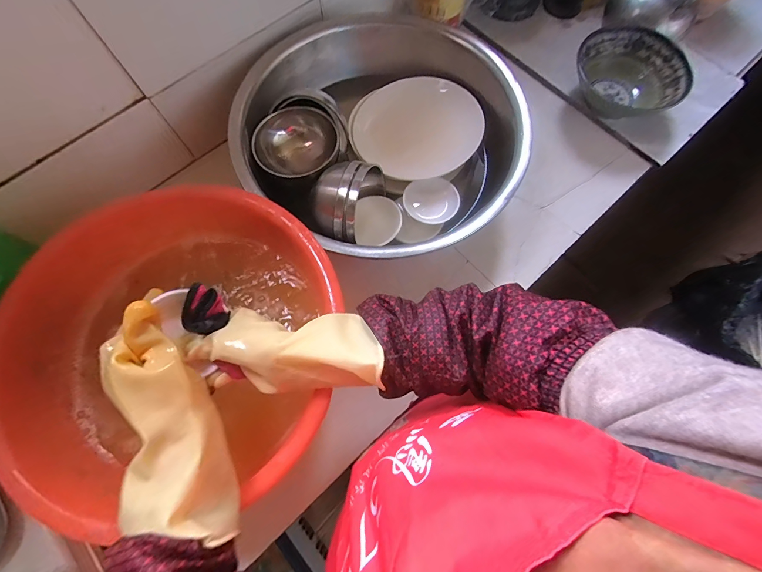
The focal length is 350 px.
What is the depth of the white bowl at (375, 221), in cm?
60.1
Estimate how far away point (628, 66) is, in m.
0.61
